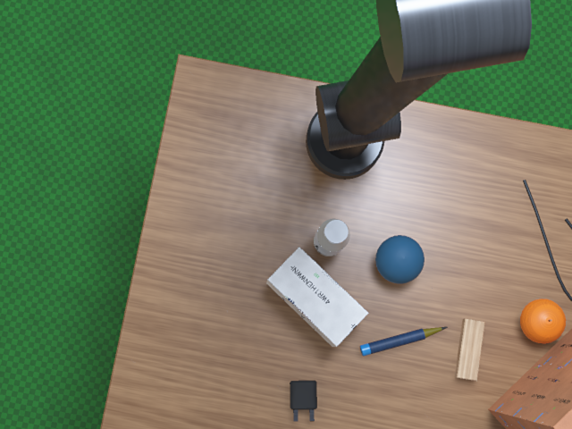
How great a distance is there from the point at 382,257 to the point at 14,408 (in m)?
1.069

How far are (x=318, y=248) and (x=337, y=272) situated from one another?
56 millimetres

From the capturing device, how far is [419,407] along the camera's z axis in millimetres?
1376

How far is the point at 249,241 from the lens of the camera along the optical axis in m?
1.397

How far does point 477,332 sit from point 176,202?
0.455 metres

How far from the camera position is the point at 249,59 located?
86.44 inches

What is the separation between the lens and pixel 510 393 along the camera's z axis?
53.25 inches

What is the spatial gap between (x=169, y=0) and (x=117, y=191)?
0.441 metres

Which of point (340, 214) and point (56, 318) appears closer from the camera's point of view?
point (340, 214)

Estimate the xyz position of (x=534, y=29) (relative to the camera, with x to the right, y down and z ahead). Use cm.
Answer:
(55.6, -41.2, 222.8)

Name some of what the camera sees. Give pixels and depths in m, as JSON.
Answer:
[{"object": "ball", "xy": [399, 259], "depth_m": 1.335}, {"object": "bottle", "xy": [332, 237], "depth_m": 1.276}]

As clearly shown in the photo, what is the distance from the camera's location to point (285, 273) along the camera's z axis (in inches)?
51.72

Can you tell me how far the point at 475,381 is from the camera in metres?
1.383

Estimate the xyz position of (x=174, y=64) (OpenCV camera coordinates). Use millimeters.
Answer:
(-244, -328, 2188)

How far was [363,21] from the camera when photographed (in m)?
2.216

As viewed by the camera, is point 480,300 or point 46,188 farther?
point 46,188

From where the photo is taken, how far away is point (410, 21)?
670 millimetres

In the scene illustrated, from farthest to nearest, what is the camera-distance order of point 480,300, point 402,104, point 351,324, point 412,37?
point 480,300 → point 351,324 → point 402,104 → point 412,37
